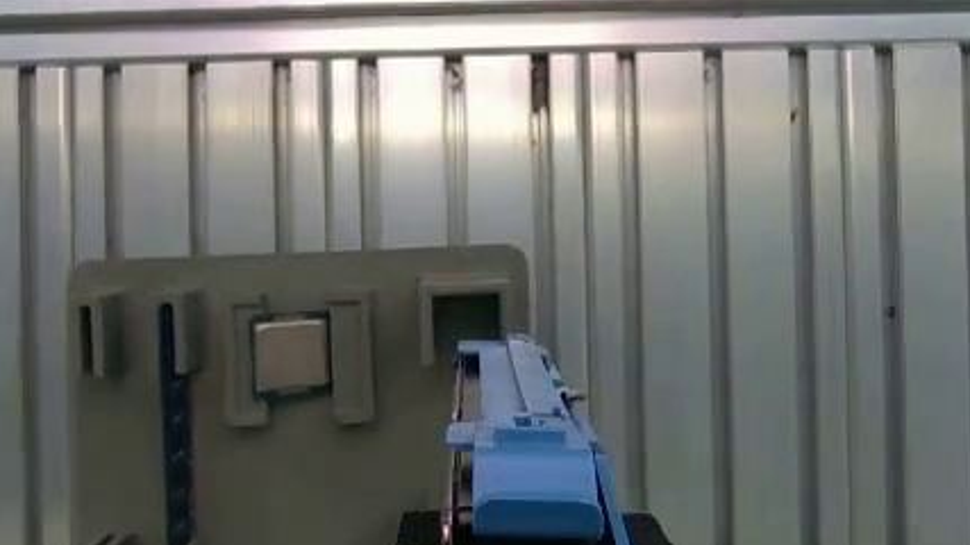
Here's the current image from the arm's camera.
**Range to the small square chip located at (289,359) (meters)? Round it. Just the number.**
0.40

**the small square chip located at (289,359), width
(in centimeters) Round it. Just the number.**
3

